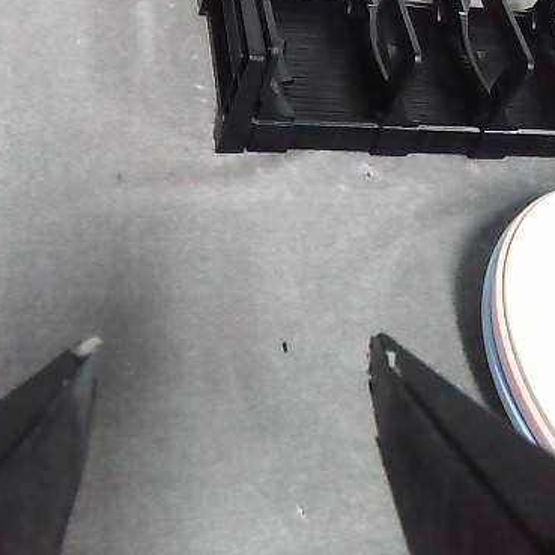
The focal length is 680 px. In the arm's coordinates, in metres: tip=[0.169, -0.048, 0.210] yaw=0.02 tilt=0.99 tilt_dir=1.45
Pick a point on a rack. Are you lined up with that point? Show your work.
Rack: pixel (360, 69)
Where the gripper would land if lowered vertically: (140, 539)
Gap right in the picture ≈ 0.117 m
Gap up in the picture ≈ 0.270 m
Picture right, in the arm's axes = (cos(yaw), sin(yaw)) = (cos(0.02), sin(0.02)) = (1.000, 0.020)
Picture up, in the arm's axes = (-sin(yaw), cos(yaw)) = (-0.020, 1.000)
Move = gap right × picture right + gap up × picture up = 0.117 × (1.000, 0.020) + 0.270 × (-0.020, 1.000) = (0.112, 0.272) m
Target = tip + move = (0.169, -0.048) + (0.112, 0.272) = (0.281, 0.224) m
Distance to move = √(0.112² + 0.272²) = 0.294 m
Lined up (within 0.02 m)? 0.294 ≥ 0.02, so no
